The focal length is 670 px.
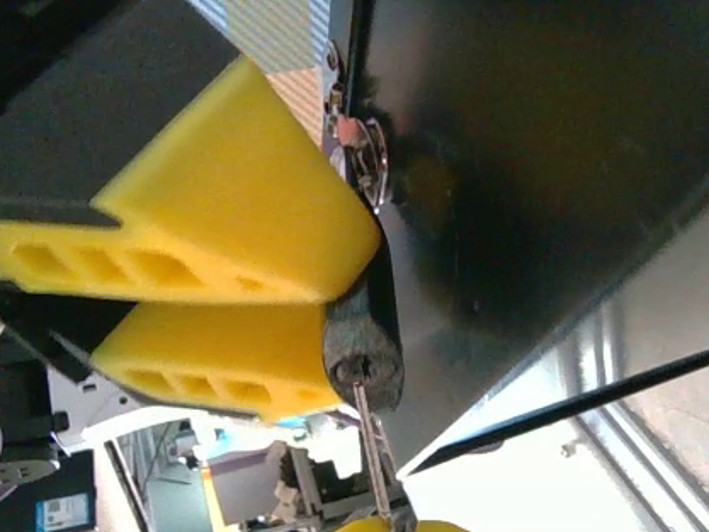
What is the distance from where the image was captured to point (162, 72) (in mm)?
115

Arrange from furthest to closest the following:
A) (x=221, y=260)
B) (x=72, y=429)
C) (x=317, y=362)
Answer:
(x=72, y=429) → (x=317, y=362) → (x=221, y=260)

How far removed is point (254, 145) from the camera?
0.350ft

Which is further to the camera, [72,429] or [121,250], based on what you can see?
[72,429]

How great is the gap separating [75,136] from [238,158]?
2.7cm

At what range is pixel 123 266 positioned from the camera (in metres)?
0.110

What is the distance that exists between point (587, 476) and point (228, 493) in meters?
4.047

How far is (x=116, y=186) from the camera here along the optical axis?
10.0 centimetres

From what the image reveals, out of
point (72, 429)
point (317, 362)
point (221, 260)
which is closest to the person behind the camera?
point (221, 260)

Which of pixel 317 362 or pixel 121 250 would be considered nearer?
pixel 121 250

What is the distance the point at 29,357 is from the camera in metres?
0.437

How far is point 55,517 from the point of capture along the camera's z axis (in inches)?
35.07

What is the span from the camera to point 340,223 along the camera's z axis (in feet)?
0.351

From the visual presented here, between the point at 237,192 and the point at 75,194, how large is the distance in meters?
0.023

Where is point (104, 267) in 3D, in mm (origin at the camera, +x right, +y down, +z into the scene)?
(-42, 0, 116)

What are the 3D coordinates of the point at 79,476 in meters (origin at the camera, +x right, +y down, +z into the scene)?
(-0.383, 0.294, 0.933)

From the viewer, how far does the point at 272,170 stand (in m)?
0.106

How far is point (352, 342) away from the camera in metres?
0.108

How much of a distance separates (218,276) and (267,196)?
1.5 centimetres

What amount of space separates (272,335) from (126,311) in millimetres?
37

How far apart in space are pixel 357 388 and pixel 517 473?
515mm

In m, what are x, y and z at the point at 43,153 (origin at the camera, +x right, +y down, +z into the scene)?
(-0.049, -0.017, 0.108)

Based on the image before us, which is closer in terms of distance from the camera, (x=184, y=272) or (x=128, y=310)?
(x=184, y=272)
